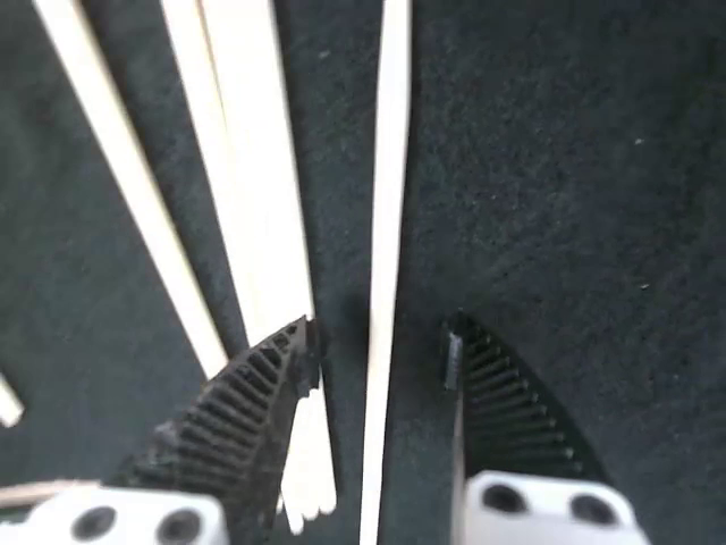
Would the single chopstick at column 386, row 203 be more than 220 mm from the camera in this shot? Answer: no
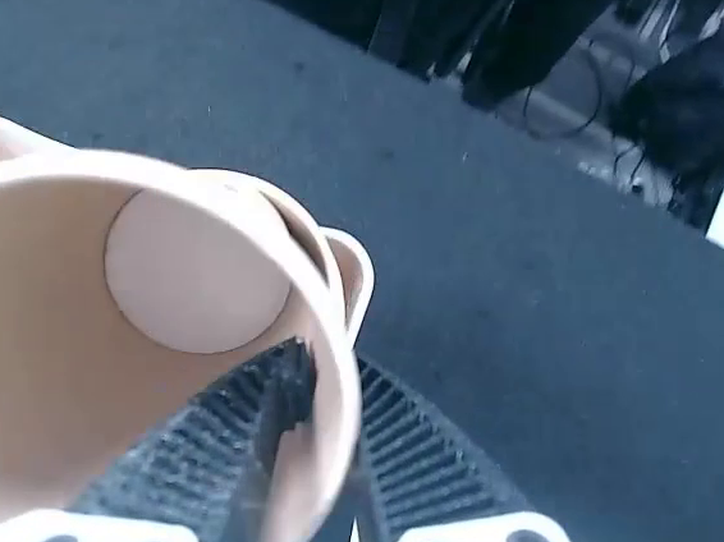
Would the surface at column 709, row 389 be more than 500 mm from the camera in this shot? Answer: no
